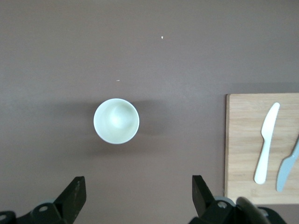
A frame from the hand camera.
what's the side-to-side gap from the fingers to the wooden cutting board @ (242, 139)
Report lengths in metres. Right: 0.203 m.
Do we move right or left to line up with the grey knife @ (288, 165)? Right.
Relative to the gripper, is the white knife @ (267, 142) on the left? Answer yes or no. No.
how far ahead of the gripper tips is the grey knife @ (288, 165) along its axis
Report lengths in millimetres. 200 mm.
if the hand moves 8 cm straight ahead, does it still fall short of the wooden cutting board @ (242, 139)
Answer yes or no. Yes.
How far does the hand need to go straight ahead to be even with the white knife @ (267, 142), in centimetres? 20.2 cm.
